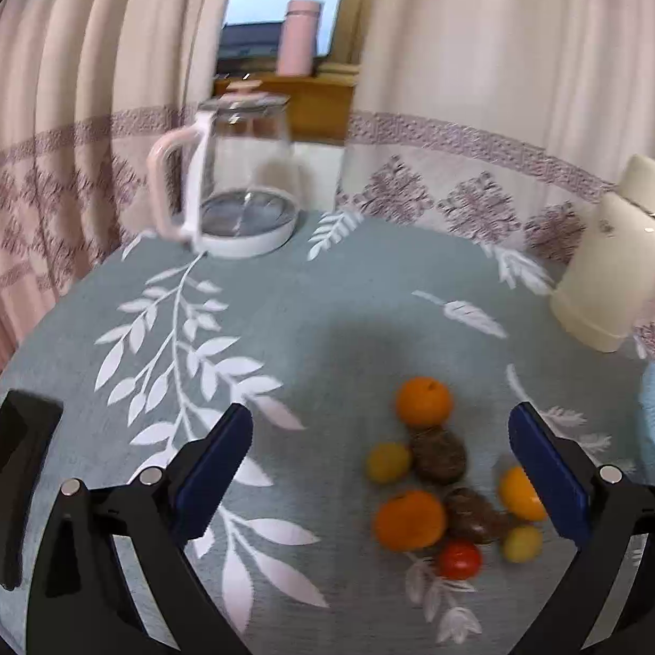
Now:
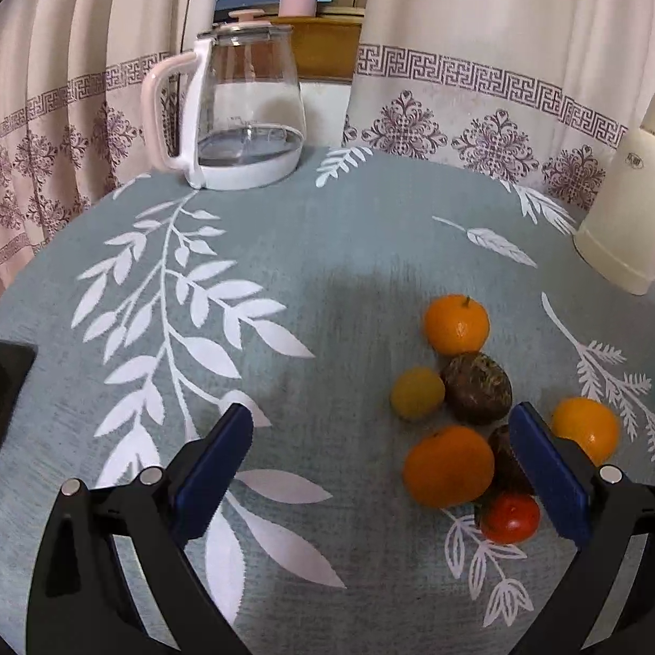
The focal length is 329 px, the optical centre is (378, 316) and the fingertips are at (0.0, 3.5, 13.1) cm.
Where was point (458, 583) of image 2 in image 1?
[416, 608]
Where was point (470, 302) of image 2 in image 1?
[436, 385]
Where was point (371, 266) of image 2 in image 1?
[355, 343]
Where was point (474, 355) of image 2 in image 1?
[437, 430]
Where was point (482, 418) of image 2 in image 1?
[440, 482]
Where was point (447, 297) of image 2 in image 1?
[417, 380]
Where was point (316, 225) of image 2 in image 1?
[308, 301]
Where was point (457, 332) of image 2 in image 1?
[423, 411]
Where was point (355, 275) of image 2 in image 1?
[340, 353]
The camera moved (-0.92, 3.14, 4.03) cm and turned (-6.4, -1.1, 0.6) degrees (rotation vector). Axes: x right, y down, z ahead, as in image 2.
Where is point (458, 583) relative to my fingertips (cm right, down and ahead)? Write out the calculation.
Same point in image 1: (416, 608)
Lens distortion: too large to triangulate
Depth by eye ~ 10.4 cm
Right of the camera ~ 3.5 cm
Down from the camera ~ 11.6 cm
Offset = (right, down, depth) - fingertips = (3.5, 11.6, 10.4) - (0.0, 3.5, 13.1) = (3.5, 8.1, -2.7) cm
Between the fingers? no
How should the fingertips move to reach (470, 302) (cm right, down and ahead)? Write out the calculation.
Same point in image 1: (436, 385)
Lens distortion: small
With the camera's turn undone = (436, 385) rotated by (6.4, 1.1, -0.6) degrees = (442, 347)
Disparity in y = 347 - 302 = 45 px
Pixels from centre = 347 - 316 = 31 px
Depth = (focal length * move down - pixels from centre * move ahead) / disparity = (329 * 3.14 - 31 * 4.03) / 45 = (1033.06 - 124.93) / 45 = 908.13 / 45 = 20.2 cm
Right of the camera ~ 5.8 cm
Down from the camera ~ -0.8 cm
Offset = (right, down, depth) - fingertips = (5.8, -0.8, 20.2) - (0.0, 3.5, 13.1) = (5.8, -4.3, 7.1) cm
Between the fingers? no
